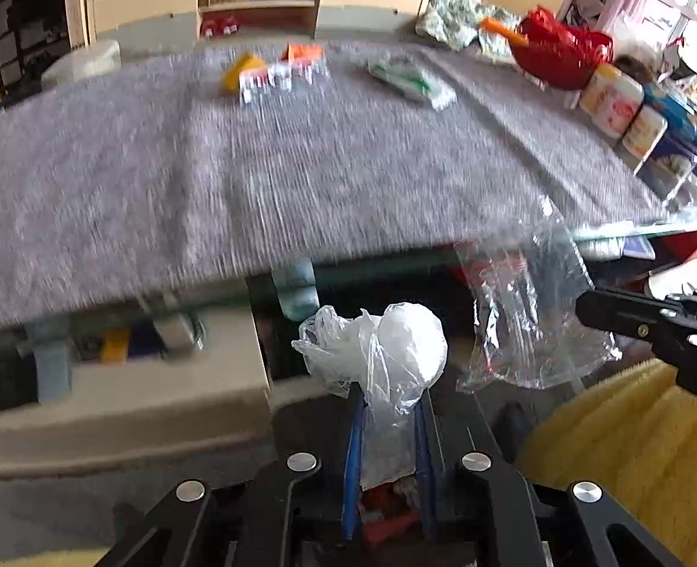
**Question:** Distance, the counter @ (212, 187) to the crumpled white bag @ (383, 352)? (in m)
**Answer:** 0.175 m.

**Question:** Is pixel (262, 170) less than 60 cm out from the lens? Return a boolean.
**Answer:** True

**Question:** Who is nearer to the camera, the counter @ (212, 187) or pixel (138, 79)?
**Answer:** The counter @ (212, 187).

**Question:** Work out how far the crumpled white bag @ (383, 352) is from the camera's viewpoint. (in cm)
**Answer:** 10.6 cm.

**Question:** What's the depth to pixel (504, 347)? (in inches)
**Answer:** 6.8 in.

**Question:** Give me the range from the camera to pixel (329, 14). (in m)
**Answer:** 1.238 m.

